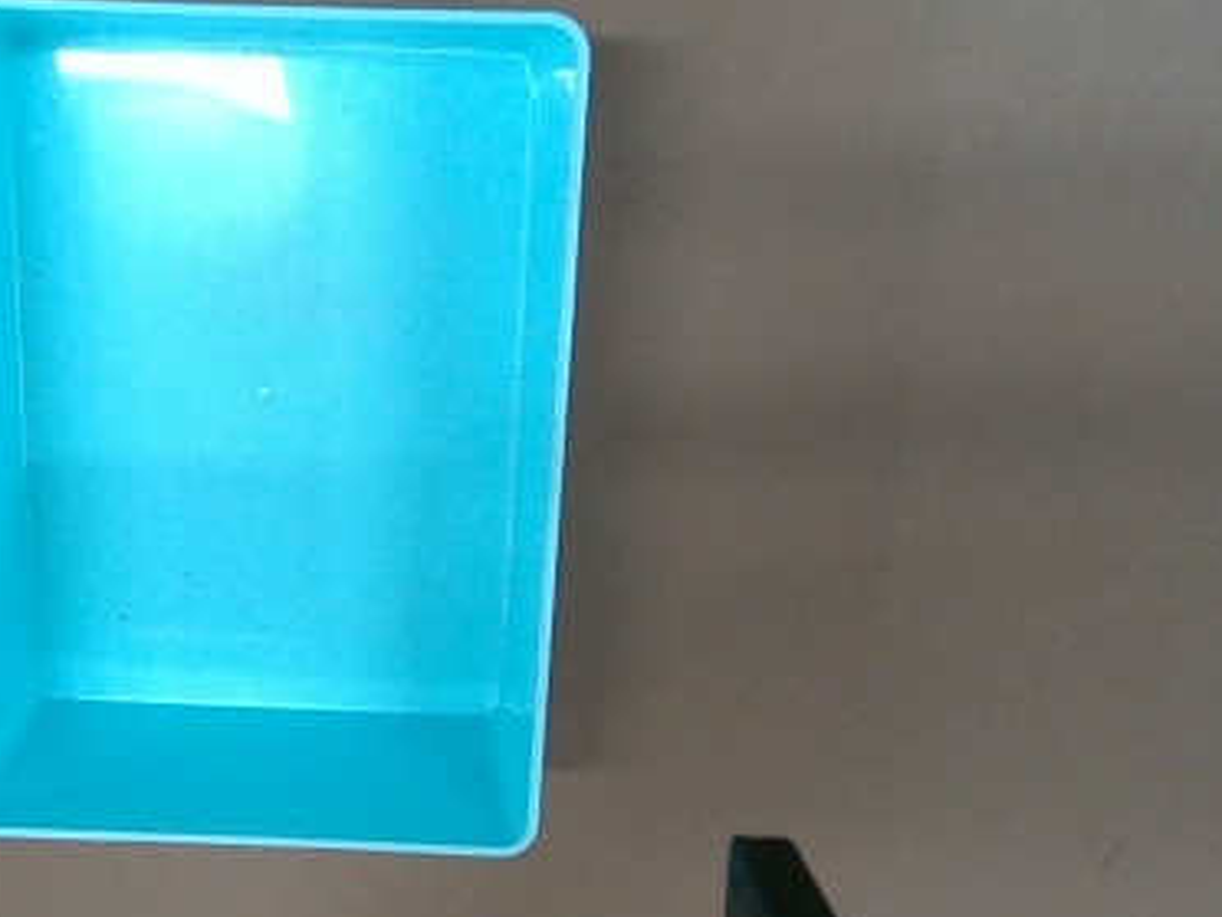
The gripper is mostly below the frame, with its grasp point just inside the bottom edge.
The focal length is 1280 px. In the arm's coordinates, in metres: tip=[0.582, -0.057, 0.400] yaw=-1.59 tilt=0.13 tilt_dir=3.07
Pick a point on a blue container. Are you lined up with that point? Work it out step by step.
Blue container: pixel (234, 264)
Going straight down, the gripper lands at: (413, 369)
Error right in the image ≈ -0.076 m
Error up in the image ≈ 0.048 m
Image right, in the arm's axes = (cos(yaw), sin(yaw)) = (cos(-1.59), sin(-1.59)) = (-0.019, -1.000)
Image up, in the arm's axes = (-sin(yaw), cos(yaw)) = (1.000, -0.019)
Move = error right · image right + error up · image up = -0.076 · (-0.019, -1.000) + 0.048 · (1.000, -0.019) = (0.049, 0.075) m
Target = tip + move = (0.582, -0.057) + (0.049, 0.075) = (0.631, 0.018) m
Distance to move = √(0.049² + 0.075²) = 0.090 m
Lined up (within 0.02 m)? 0.090 ≥ 0.02, so no
